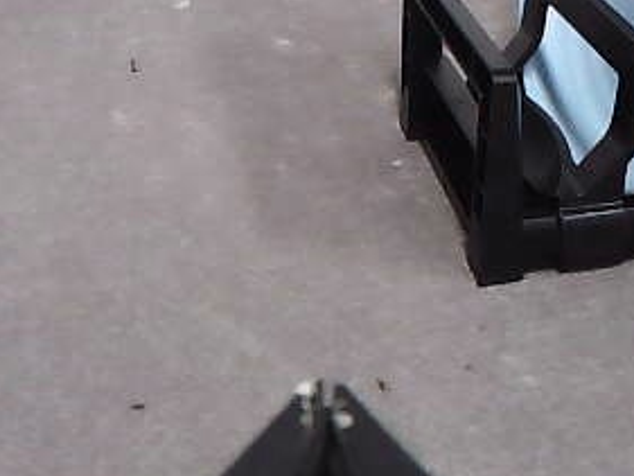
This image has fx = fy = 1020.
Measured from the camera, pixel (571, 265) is 350mm away.
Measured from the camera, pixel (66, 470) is 281mm away.
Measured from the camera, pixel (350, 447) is 110mm away.
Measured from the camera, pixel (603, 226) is 347mm away.
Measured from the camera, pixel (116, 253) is 366mm away.
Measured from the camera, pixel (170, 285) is 349mm away.
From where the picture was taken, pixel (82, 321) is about 334mm away.
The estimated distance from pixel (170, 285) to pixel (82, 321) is 32mm.
